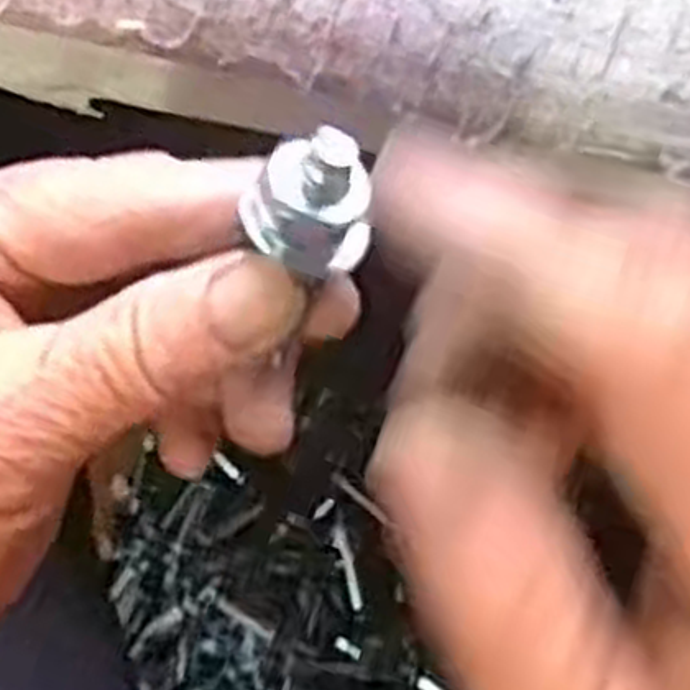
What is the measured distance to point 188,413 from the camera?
233mm

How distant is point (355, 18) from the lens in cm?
29.6

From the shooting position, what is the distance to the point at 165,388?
0.205 m

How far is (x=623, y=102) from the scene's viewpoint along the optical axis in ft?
0.989

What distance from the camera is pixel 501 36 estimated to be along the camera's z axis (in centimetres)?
29.9

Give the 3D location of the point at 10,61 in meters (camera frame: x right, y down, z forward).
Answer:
(-0.087, -0.074, 0.321)

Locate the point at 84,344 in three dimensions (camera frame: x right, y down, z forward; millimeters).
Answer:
(-42, 0, 203)

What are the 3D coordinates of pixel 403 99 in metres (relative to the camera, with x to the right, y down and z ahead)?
(0.014, -0.059, 0.303)

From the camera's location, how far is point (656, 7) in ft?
1.004

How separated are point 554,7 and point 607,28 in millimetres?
14

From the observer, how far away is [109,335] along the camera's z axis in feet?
0.671

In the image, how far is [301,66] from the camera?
0.297 meters

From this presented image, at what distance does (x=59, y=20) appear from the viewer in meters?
0.293
